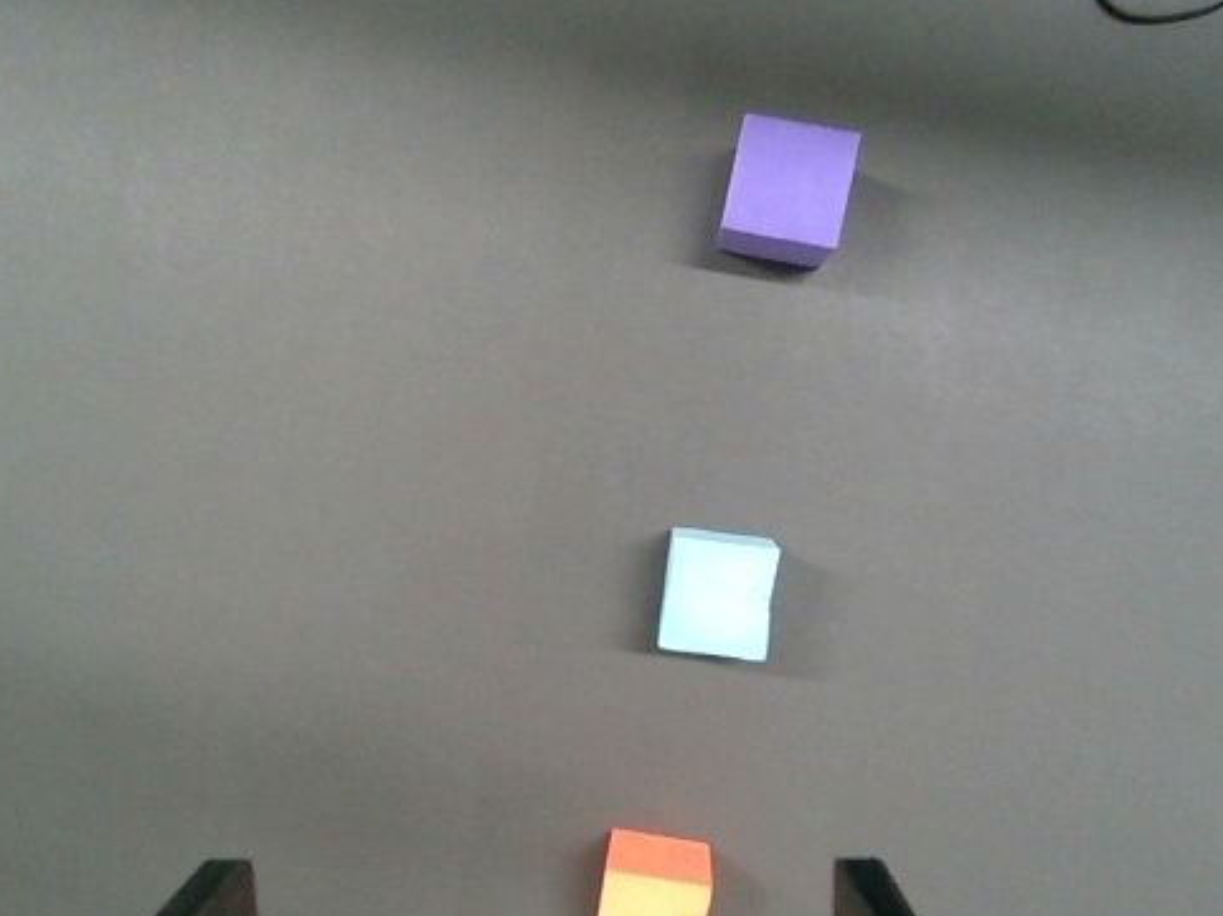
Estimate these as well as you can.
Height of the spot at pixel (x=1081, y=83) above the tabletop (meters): 0.000
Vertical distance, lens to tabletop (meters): 0.590
